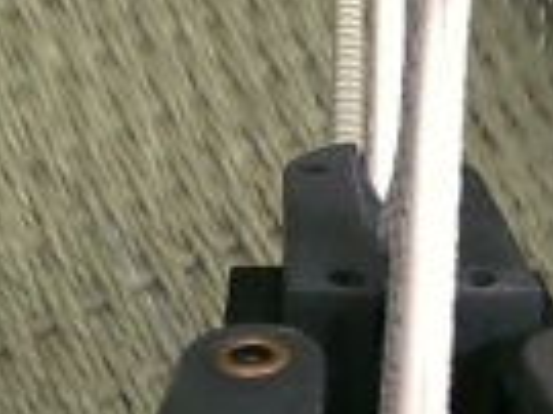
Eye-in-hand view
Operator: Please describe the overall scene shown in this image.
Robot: Dark mechanical parts, one of which has a copper-coloured ring around a hole, occupy the lower part of the view. A bright, pale shaft runs upward past them, with another pale strip and a ribbed, light-coloured length beside it. Behind everything is a greenish-beige textured surface.
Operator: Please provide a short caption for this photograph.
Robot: Dark gripper against a pale shaft
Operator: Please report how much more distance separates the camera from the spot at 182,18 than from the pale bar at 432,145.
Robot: 0.201 metres
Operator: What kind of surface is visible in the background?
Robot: The background is a greenish-beige surface with a coarse, woven-looking texture.
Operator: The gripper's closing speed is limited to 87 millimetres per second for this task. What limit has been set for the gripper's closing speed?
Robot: The closing speed is limited to 87 millimetres per second.
